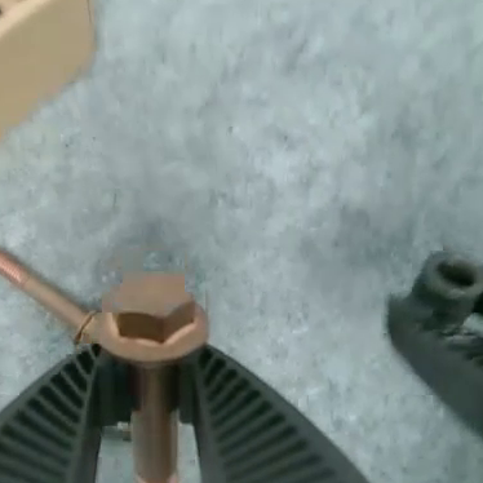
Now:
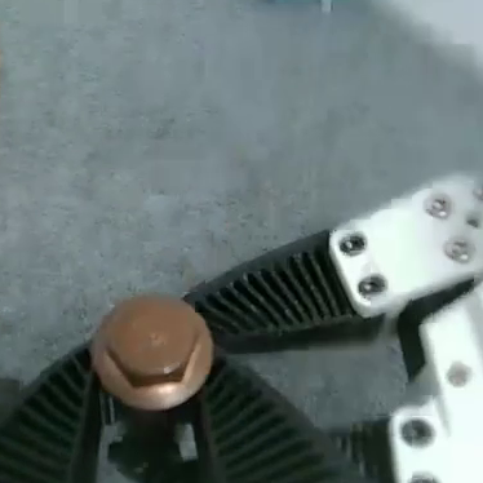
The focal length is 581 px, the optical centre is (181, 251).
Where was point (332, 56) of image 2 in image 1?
out of view
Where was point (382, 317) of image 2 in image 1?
moved
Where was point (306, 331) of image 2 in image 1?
moved
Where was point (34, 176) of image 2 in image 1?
[145, 137]
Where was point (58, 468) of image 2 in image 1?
on the gripper
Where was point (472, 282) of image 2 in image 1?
out of view
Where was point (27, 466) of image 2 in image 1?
on the gripper
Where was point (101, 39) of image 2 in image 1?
out of view
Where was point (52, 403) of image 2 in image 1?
on the gripper
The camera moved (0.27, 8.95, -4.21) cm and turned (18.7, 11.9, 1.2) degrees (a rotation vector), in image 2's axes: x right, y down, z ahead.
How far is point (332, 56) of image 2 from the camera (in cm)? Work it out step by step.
In image 1: out of view, so can't triangulate
Estimated depth ≈ 57.6 cm
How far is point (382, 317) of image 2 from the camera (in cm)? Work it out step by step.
In image 1: it moved, so can't triangulate
Estimated depth ≈ 12.6 cm
